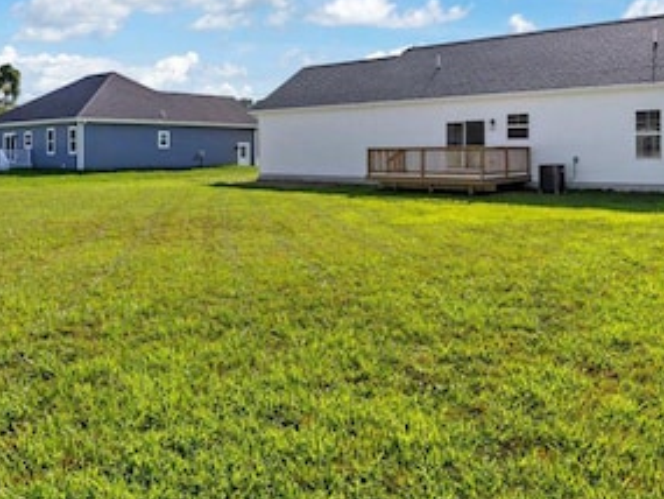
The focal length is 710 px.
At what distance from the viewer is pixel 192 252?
864 centimetres

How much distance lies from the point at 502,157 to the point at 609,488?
15.6m

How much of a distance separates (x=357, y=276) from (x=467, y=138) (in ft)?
44.3

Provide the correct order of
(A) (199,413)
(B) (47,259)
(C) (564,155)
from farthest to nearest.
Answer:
1. (C) (564,155)
2. (B) (47,259)
3. (A) (199,413)

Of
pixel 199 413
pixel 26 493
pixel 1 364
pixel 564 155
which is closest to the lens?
pixel 26 493

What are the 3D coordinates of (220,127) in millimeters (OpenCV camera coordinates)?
(-5617, -6288, 35696)

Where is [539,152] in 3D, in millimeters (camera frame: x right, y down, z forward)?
(5426, -2558, 18172)

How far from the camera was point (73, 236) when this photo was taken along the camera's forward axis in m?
10.3

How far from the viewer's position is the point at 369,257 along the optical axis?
26.4ft

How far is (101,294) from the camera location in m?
6.42

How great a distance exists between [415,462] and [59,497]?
146 centimetres

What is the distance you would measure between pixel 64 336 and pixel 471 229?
6.60m

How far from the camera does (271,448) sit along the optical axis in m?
3.39

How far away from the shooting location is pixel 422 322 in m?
5.27

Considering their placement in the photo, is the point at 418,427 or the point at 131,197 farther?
the point at 131,197

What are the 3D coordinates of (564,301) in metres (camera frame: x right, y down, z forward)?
(1.89, 0.40, 5.78)

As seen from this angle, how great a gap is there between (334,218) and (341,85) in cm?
1201

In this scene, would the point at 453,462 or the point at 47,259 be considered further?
the point at 47,259

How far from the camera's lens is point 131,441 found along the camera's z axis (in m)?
3.49

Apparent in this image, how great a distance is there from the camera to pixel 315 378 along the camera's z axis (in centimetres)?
425

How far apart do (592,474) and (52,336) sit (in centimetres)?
374

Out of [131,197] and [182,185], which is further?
[182,185]

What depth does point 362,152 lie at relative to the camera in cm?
2231
